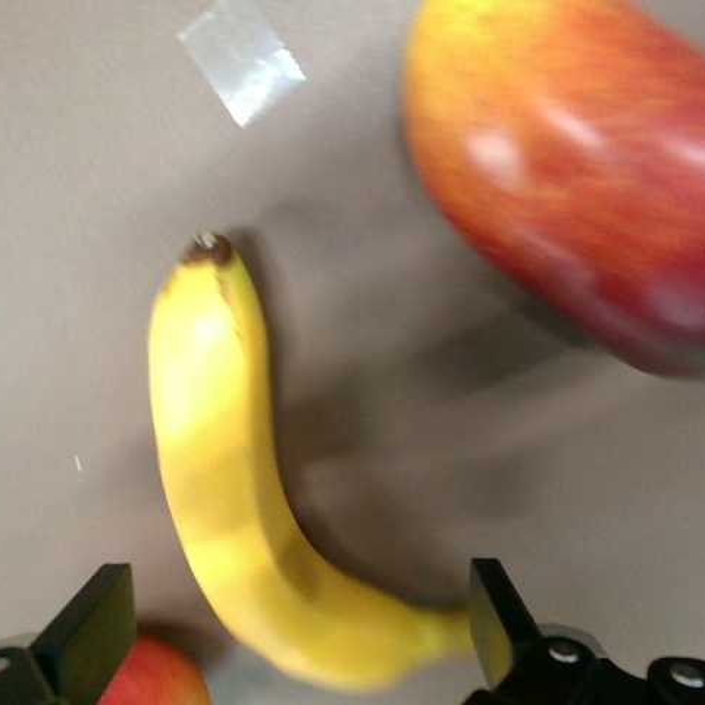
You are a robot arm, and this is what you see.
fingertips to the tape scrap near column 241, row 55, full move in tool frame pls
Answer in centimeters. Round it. Left 2 centimeters, up 15 centimeters, forward 1 centimeter.
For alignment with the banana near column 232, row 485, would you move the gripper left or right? Left.
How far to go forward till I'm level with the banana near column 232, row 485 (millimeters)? 16 millimeters.
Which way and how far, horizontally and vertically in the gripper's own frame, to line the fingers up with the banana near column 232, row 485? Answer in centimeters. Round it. Move the gripper 2 centimeters to the left and 2 centimeters up.
